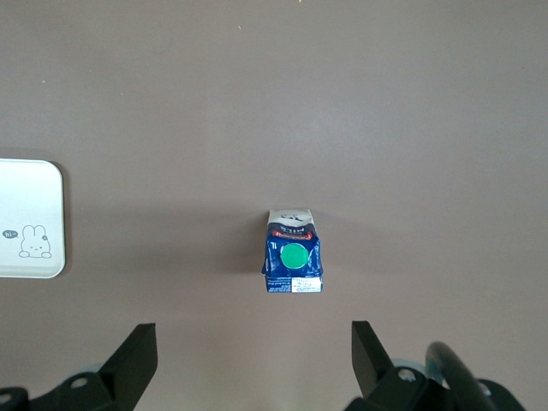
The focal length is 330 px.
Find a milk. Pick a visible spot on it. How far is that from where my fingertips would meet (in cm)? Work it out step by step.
Where the fingertips would meet: at (254, 327), depth ≈ 16.4 cm
Milk: at (293, 261), depth ≈ 42.2 cm
Forward = object depth - fingertip depth = 42.2 - 16.4 = 25.8 cm
Right of the fingertips ≈ 3.3 cm
Down from the fingertips ≈ 1.0 cm
Straight-line distance = √(forward² + right² + down²) = √(25.8² + 3.3² + 1.0²) = 26.0 cm
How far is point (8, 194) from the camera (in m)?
0.601
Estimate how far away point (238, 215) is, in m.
0.618
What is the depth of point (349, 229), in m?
0.625
